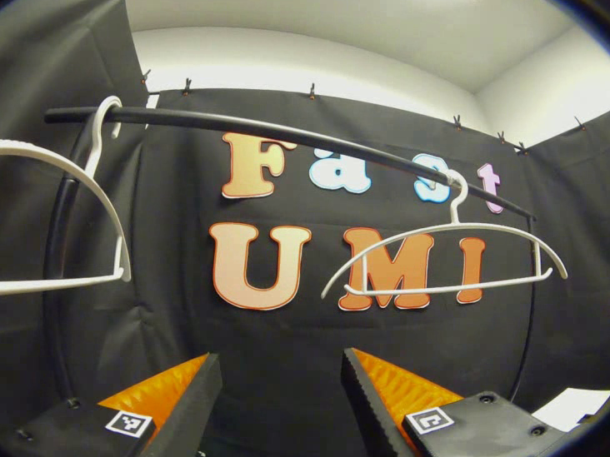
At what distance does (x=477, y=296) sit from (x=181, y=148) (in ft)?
4.231

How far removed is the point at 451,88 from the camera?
179.8cm

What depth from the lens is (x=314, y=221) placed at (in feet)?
2.886

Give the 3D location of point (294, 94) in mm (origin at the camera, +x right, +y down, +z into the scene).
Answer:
(-32, -676, 1046)

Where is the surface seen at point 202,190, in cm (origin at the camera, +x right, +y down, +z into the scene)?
(-35.8, -15.5, 87.5)

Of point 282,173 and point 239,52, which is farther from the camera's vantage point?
point 239,52

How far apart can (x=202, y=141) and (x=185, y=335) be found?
2.640ft

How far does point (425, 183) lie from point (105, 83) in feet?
3.931

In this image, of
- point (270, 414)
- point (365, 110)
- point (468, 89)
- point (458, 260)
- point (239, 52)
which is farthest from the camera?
point (468, 89)

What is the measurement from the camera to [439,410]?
66 millimetres

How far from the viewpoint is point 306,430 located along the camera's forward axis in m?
0.665

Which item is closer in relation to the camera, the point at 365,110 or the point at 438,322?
the point at 438,322

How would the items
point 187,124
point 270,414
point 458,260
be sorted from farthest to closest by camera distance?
point 458,260 → point 270,414 → point 187,124

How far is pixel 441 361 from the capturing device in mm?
754

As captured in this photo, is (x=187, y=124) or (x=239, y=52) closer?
(x=187, y=124)

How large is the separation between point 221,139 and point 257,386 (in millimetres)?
1008

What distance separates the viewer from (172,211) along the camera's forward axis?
0.838 meters

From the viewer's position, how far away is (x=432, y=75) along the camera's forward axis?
1764mm

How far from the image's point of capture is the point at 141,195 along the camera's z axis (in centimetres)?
81.8

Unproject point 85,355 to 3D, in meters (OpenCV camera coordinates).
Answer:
(-0.580, 0.391, 0.450)

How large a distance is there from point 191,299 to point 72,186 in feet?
2.300

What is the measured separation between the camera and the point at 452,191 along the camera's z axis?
968 millimetres

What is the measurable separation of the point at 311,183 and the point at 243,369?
29.25 inches
